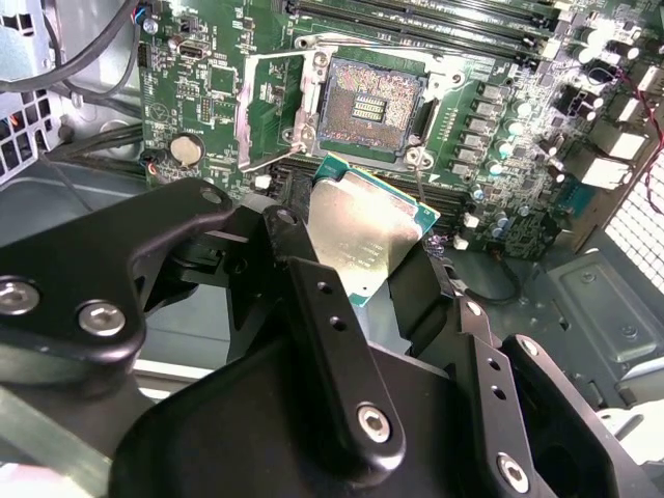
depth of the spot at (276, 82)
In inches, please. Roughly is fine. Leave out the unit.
10

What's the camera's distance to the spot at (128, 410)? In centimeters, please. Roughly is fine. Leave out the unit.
6

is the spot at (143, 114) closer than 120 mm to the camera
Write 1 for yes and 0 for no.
0

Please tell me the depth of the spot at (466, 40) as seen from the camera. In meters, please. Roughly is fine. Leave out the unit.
0.23

